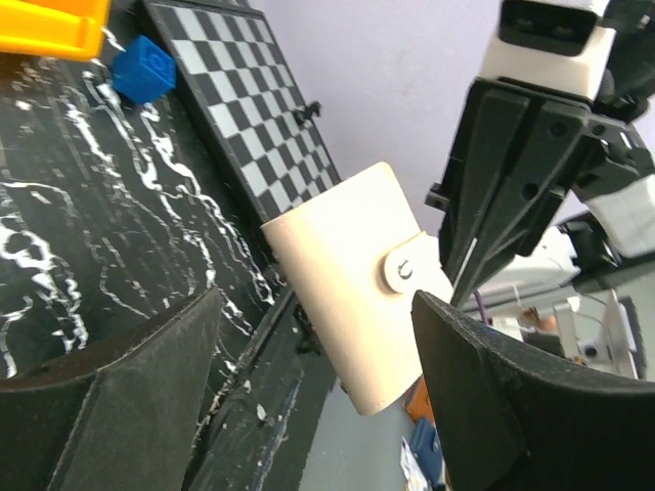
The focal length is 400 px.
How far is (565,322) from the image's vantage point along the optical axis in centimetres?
80.6

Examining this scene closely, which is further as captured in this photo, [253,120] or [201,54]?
[253,120]

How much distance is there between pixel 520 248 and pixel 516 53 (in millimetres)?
116

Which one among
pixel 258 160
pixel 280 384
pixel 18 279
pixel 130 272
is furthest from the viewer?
pixel 258 160

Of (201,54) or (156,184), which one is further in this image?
(201,54)

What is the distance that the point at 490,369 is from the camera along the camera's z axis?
0.082 metres

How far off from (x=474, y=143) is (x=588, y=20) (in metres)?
0.070

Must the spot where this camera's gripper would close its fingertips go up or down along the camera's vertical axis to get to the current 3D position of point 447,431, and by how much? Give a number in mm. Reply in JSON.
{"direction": "down", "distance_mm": 31}

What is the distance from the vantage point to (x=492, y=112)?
208mm

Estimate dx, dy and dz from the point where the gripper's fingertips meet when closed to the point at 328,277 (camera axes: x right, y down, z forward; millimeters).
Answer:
(5, -5, 31)

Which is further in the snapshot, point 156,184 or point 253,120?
point 253,120

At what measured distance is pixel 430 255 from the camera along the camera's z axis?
20.8 cm

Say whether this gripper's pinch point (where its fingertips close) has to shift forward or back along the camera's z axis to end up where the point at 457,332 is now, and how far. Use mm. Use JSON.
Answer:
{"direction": "back", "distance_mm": 49}

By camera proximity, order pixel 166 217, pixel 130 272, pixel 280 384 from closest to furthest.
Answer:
pixel 130 272 < pixel 166 217 < pixel 280 384

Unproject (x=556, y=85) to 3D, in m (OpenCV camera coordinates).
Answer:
(0.123, -0.085, 0.207)

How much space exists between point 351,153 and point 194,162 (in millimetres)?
410

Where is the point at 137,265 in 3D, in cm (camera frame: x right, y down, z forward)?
(-13.9, 1.3, 30.4)

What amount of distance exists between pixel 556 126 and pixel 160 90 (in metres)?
0.301

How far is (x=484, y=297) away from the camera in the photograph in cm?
79.5

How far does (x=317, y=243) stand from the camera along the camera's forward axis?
178 millimetres

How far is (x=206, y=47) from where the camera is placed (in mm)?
451

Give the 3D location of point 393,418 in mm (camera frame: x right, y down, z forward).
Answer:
(123, 284, 667)

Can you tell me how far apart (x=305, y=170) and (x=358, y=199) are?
1.389 feet

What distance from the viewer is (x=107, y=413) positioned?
0.070 m

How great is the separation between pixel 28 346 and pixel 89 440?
20.1 centimetres

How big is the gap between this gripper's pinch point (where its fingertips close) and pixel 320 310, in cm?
3.6

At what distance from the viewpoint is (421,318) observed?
0.135 metres
